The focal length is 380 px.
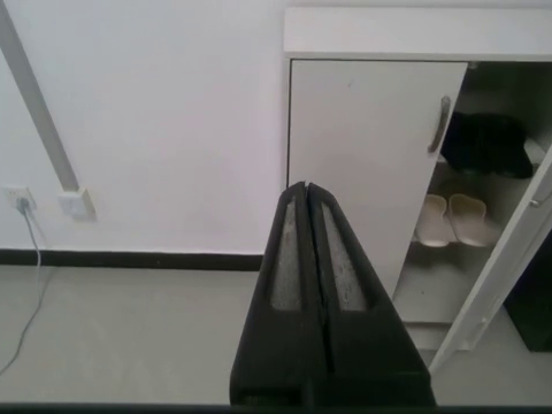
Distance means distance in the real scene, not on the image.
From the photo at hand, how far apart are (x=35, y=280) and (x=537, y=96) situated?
3.956 feet

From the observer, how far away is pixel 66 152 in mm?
801

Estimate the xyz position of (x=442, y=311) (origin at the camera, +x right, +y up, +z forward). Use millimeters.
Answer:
(356, -224, 802)

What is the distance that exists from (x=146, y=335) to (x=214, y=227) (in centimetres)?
29.9

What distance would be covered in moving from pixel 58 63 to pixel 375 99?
1.896ft

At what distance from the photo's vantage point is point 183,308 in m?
0.93

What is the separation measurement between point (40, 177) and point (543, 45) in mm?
952

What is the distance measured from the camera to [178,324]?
35.36 inches

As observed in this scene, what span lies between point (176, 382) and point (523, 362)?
2.555ft

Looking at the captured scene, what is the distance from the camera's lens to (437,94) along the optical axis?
46.8 centimetres

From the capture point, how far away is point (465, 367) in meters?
0.84

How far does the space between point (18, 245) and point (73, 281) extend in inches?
6.68

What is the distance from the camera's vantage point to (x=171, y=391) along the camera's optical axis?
781mm

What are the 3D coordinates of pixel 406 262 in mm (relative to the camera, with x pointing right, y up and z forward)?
(311, -134, 897)

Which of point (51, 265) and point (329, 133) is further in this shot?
point (51, 265)

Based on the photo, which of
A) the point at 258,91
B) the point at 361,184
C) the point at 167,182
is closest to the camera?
the point at 361,184

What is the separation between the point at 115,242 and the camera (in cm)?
97.1

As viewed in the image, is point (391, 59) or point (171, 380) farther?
point (171, 380)

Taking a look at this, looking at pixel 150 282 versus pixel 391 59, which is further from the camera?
pixel 150 282

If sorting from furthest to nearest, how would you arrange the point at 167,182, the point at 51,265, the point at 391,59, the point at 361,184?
1. the point at 51,265
2. the point at 167,182
3. the point at 361,184
4. the point at 391,59

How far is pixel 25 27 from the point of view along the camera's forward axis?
0.65 metres

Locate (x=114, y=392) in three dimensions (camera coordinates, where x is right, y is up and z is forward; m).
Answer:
(-0.340, -0.390, 0.780)

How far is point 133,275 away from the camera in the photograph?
39.43 inches
